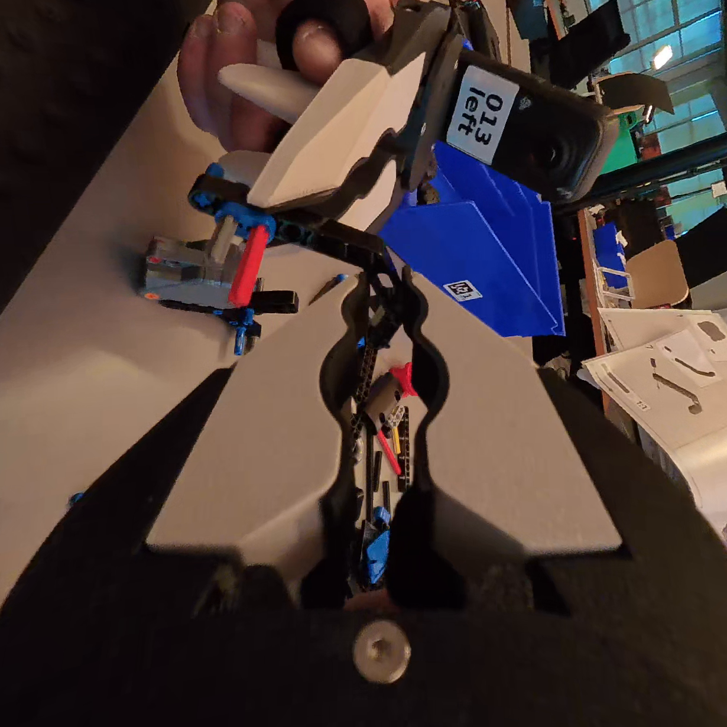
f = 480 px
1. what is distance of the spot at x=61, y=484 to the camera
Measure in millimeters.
Maybe 204 mm.
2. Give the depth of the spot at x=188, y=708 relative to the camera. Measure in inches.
Roughly 1.9 in.
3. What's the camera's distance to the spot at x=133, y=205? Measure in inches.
The camera is 9.6 in from the spot at x=133, y=205.
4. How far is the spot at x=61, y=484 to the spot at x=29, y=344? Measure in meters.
The distance is about 0.058 m.
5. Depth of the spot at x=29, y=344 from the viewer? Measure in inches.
7.9 in.
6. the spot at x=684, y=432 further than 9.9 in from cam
Yes.
